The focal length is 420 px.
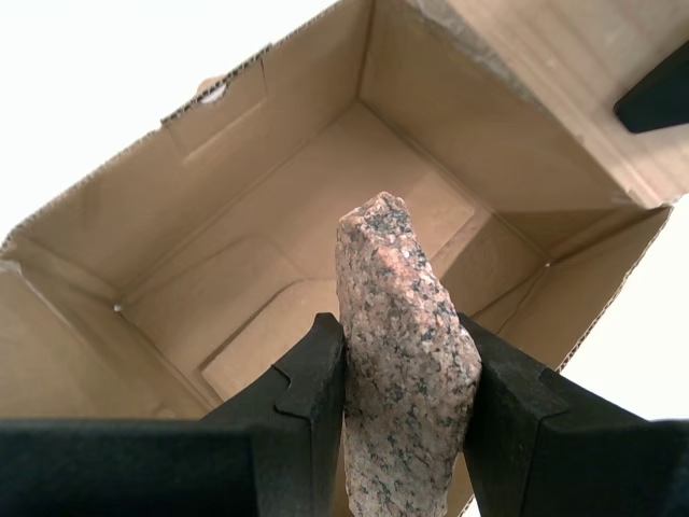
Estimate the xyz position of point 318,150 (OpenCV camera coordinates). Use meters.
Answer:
(-0.028, -0.082, 0.313)

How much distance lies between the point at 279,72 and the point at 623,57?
6.63 inches

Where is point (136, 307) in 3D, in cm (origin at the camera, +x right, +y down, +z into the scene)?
(-13.8, 2.9, 26.1)

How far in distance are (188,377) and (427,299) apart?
0.217 m

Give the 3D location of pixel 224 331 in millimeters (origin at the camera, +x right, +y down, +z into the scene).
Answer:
(-83, 44, 263)

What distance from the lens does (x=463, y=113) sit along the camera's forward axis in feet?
0.852

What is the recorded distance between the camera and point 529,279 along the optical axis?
0.299 metres

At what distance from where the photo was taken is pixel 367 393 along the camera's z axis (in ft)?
0.292

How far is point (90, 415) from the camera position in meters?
0.135

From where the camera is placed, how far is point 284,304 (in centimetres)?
27.3

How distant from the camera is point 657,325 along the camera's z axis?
30.9cm

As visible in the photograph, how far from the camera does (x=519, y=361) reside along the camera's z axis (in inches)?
3.01

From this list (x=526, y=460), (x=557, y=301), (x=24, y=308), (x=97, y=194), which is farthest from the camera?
(x=557, y=301)

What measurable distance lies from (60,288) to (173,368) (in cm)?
8.3

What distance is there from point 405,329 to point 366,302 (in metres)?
0.012

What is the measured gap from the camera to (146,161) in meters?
0.195

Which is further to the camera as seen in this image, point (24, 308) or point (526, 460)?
point (24, 308)

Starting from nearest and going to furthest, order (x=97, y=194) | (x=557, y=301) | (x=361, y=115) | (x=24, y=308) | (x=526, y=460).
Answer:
(x=526, y=460) < (x=24, y=308) < (x=97, y=194) < (x=557, y=301) < (x=361, y=115)

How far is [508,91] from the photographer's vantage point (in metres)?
0.223

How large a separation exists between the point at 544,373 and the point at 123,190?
0.643 feet

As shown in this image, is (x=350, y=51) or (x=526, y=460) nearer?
(x=526, y=460)

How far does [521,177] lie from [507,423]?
22.8 cm

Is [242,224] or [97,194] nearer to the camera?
[97,194]
